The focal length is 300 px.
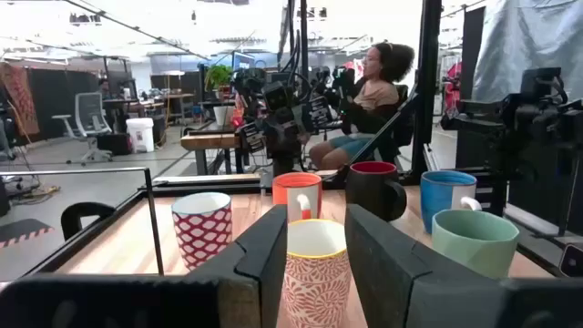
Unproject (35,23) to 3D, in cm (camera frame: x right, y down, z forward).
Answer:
(-389.8, -215.6, 440.6)

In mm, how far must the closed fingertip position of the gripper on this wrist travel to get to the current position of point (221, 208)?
314

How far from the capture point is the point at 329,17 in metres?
4.199

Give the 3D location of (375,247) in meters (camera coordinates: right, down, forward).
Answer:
(0.022, 0.021, 0.077)

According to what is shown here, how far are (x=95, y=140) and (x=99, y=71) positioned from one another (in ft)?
3.776

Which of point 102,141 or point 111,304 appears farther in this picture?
point 102,141

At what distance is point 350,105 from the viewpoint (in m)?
2.114

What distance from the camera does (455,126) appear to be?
912 mm

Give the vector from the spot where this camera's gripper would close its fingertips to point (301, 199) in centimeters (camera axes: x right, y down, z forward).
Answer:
(0.2, 3.4, 36.5)

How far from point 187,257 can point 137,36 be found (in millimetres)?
5329

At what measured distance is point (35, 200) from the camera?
3.125 m

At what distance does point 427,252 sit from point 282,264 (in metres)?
0.040

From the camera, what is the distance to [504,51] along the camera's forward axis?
2.051 meters

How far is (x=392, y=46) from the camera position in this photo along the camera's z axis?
199.5 centimetres

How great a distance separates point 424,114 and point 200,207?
57.3cm

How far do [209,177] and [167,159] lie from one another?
151.06 inches

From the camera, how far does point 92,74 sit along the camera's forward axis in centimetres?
475.7

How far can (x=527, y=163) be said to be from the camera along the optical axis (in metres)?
0.790

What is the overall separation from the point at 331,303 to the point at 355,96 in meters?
1.965

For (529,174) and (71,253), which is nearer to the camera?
(71,253)

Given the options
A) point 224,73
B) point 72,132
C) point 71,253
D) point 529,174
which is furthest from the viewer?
point 72,132

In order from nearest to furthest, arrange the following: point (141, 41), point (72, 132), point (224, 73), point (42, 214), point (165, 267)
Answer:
point (165, 267), point (224, 73), point (42, 214), point (72, 132), point (141, 41)

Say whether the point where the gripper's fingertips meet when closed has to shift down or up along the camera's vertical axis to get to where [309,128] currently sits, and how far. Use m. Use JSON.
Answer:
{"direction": "up", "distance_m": 0.093}

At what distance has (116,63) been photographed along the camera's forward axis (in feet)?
15.728

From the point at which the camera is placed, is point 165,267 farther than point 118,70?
No

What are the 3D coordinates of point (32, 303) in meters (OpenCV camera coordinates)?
(-0.030, 0.016, 0.034)

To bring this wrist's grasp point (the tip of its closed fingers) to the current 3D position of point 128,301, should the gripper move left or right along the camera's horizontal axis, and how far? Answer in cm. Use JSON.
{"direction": "left", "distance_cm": 2.9}
